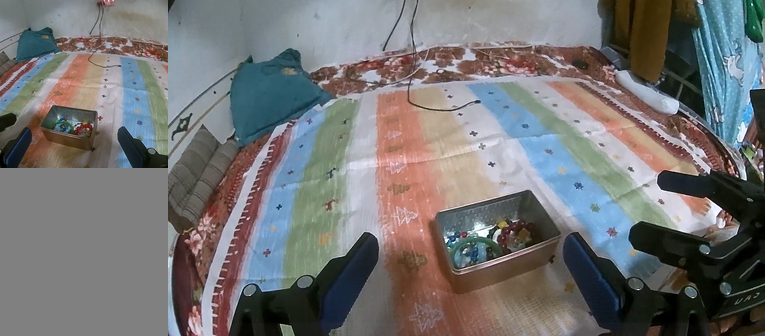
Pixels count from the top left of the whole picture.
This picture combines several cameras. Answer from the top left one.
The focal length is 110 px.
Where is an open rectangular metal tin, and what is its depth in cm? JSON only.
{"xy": [58, 139], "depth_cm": 28.0}
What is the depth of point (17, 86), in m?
0.568
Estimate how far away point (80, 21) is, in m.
0.933
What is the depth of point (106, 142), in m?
0.286
